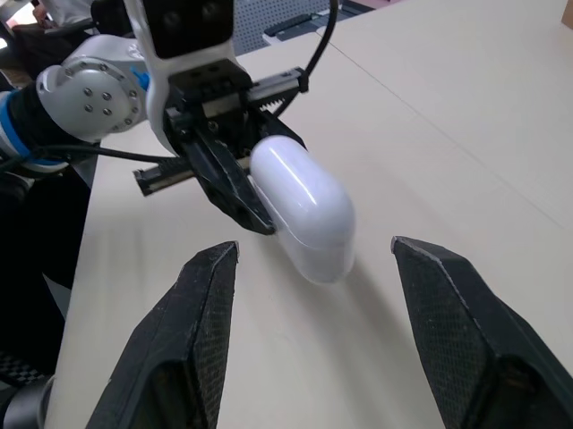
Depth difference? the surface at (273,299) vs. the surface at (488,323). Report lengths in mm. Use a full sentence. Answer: Compared with the surface at (488,323), the surface at (273,299) is farther from the lens by 208 mm.
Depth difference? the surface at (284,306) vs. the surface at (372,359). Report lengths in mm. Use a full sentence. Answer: Compared with the surface at (372,359), the surface at (284,306) is farther from the lens by 40 mm.
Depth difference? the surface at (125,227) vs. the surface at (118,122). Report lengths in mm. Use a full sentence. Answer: Compared with the surface at (118,122), the surface at (125,227) is farther from the lens by 109 mm.
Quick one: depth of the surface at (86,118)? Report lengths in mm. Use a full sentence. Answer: The surface at (86,118) lies at roughly 249 mm from the camera.
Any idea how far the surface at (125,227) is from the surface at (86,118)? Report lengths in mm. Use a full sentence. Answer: The surface at (86,118) lies at a distance from the surface at (125,227) of about 144 mm.
